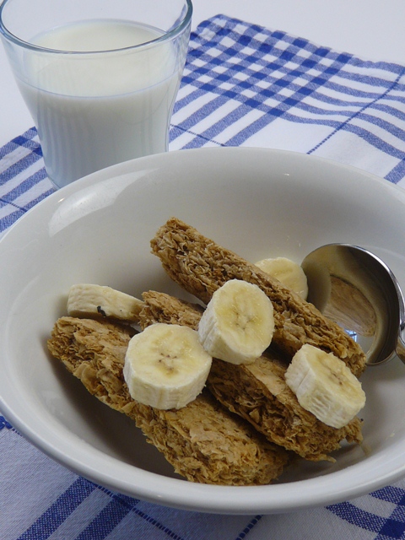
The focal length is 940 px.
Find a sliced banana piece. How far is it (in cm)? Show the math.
Pixel: (166, 366)
Endpoints: (135, 400), (197, 332)
Span in pixels = √((197 - 135)² + (400 - 332)²) = 92 px
Actual span ≈ 3.2 cm
Distance from the camera = focal length × actual span / span in pixels = 940 × 3.2 / 92 = 32.7 cm
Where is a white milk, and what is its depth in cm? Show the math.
Pixel: (100, 96)
Endpoints: (45, 160), (156, 32)
Span in pixels = √((156 - 45)² + (160 - 32)²) = 169 px
Actual span ≈ 8.4 cm
Distance from the camera = focal length × actual span / span in pixels = 940 × 8.4 / 169 = 46.7 cm
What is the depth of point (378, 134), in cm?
54.7
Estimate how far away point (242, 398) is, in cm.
34.0
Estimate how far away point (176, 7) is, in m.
0.482
